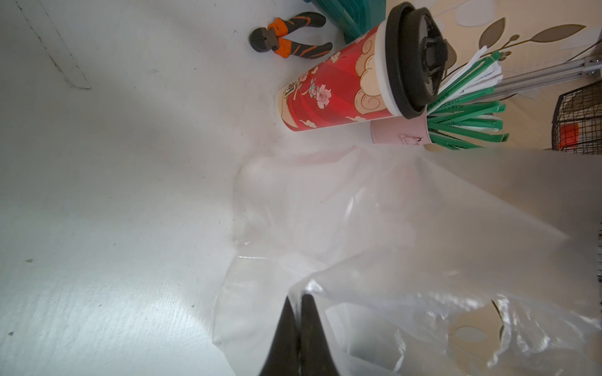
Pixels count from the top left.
Q: What is the depth separation between the point at column 71, row 26 and the point at column 265, row 108, the farther of the two?
A: 122 mm
Q: What is the depth separation between the point at column 55, row 53 and the point at column 131, row 58, the farther of the two?
A: 30 mm
Q: If I'm looking through this camera, how far away is the point at column 348, row 64?
A: 195 mm
Q: What's the distance from my viewpoint to the point at column 88, row 223?
A: 164 mm
Q: Compute the depth of the point at column 371, row 40 in camera coordinates.
A: 179 mm
Q: How much distance lies between the point at column 55, row 53 and the point at column 371, row 40, point to point?
A: 240 mm
